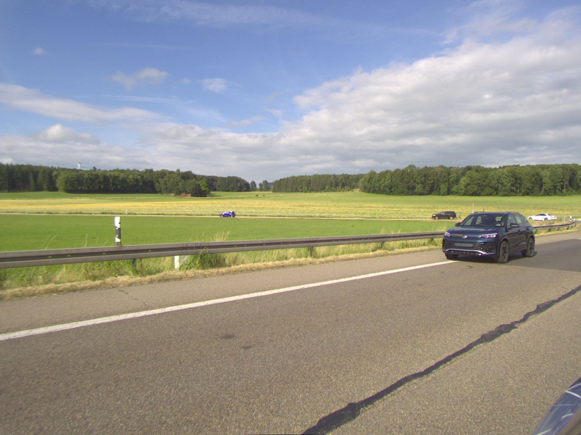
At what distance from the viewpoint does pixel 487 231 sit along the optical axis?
11356 millimetres

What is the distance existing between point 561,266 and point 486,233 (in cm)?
208

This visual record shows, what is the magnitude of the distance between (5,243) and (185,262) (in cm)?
3227

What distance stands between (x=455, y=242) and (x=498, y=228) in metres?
1.34

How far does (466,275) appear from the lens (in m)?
8.99

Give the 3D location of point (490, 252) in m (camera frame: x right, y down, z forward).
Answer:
(6.17, 1.03, 11.22)

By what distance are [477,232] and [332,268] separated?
5.10 meters

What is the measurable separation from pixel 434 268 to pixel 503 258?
3.03 meters

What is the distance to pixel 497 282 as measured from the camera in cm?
806

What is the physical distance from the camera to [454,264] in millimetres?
11116

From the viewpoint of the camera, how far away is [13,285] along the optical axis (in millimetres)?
6941

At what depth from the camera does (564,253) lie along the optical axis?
45.8ft

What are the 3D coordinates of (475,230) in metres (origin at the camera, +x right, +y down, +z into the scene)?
(5.89, 0.40, 11.52)

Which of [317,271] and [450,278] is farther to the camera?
[317,271]

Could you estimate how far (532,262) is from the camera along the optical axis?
11.4 meters

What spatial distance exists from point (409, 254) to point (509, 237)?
130 inches

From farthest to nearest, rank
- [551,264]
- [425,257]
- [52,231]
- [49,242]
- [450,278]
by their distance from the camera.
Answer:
[52,231] > [49,242] > [425,257] > [551,264] > [450,278]

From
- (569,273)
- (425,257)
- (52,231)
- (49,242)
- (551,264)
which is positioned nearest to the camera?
(569,273)

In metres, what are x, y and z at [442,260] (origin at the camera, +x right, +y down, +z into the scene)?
(5.02, 1.38, 11.96)

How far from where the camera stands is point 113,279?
7.68 metres

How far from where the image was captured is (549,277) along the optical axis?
866 cm

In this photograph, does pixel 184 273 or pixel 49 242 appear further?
pixel 49 242

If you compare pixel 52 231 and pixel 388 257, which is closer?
pixel 388 257
